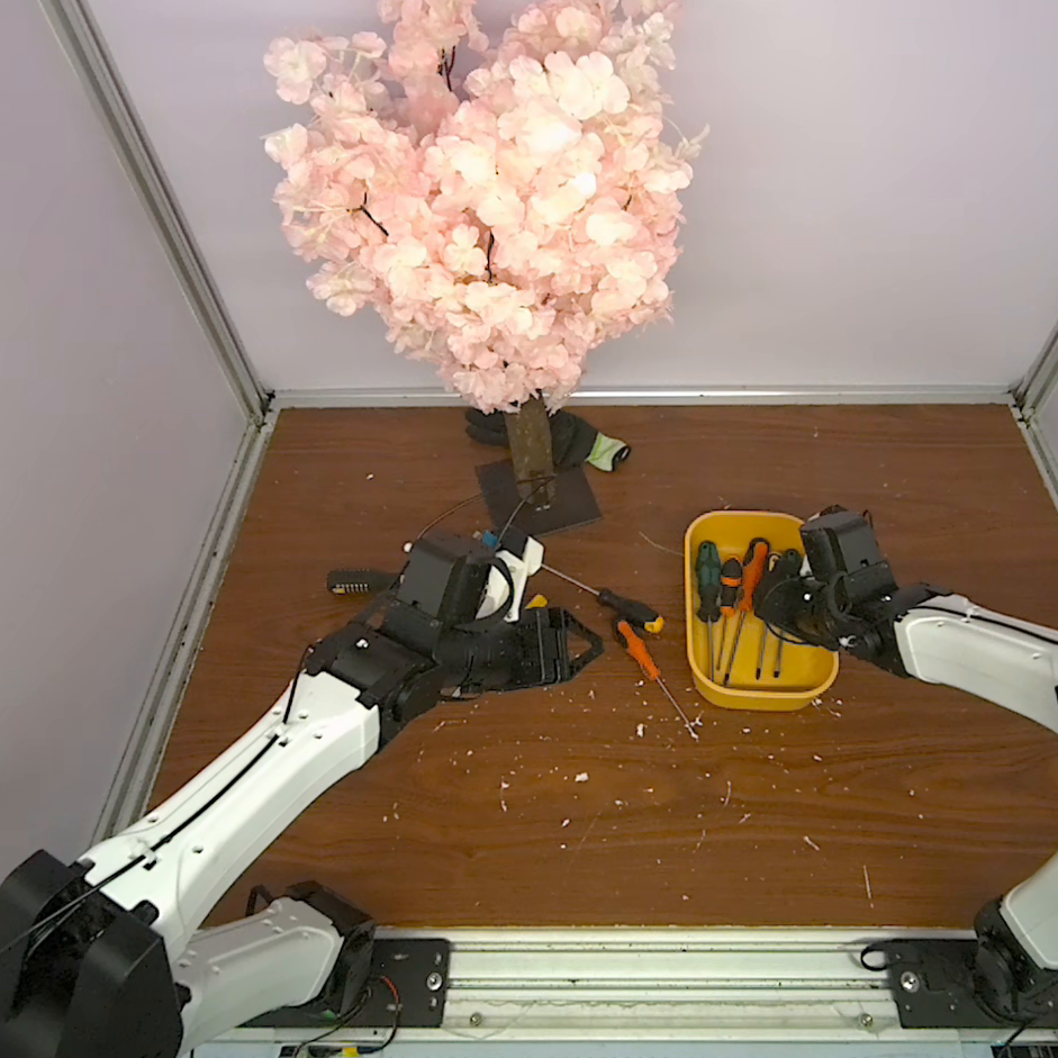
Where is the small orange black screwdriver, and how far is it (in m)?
(730, 580), 1.003 m
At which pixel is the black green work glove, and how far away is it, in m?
(576, 443), 1.157 m
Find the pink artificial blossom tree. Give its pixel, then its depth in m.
(506, 195), 0.623 m
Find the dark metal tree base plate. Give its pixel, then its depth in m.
(571, 503), 1.113 m
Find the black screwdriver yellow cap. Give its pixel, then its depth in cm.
(654, 625), 96.6 cm
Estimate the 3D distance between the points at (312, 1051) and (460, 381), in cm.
62.5
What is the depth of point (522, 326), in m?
0.659
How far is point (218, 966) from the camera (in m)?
0.519
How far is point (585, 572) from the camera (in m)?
1.043
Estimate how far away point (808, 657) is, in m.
0.953
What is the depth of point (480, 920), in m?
0.791
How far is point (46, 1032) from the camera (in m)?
0.416
